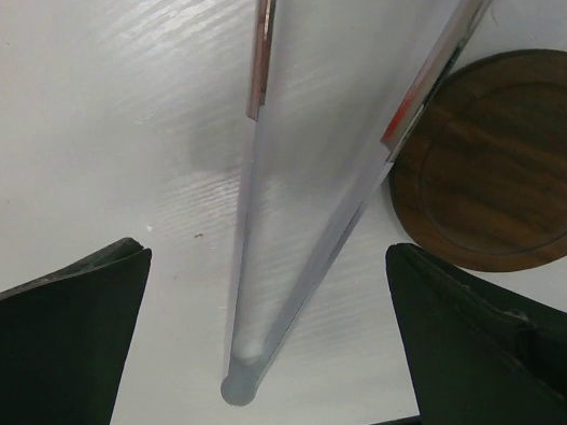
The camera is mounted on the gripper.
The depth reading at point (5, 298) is 9.0 centimeters.
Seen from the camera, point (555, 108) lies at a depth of 15.0 centimeters.
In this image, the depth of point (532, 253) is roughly 17.5 centimeters.
